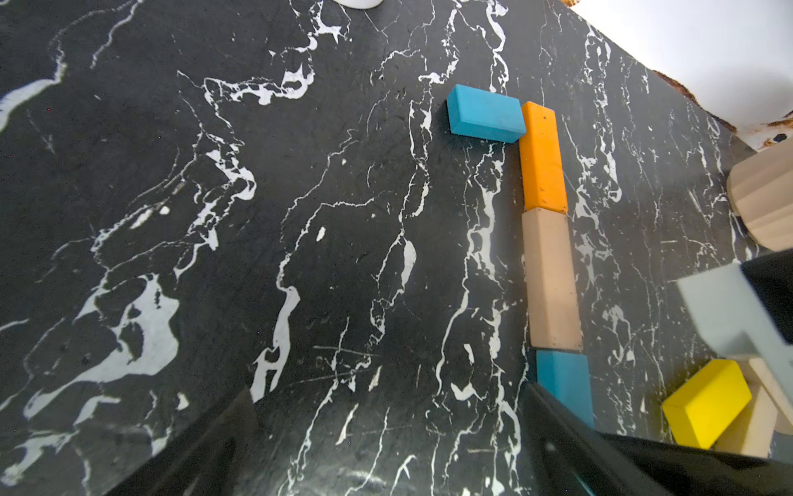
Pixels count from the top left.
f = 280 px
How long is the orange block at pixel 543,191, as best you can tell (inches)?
My estimate is 3.4 inches.
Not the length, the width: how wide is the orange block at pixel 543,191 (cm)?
Close to 3.1 centimetres.
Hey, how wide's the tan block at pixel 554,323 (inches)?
About 1.3 inches across.
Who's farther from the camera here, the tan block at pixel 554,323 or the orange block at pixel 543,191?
It would be the orange block.
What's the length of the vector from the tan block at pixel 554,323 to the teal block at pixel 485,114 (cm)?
Roughly 14.4 centimetres in a straight line.
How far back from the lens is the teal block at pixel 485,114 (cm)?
Approximately 20.5 centimetres.
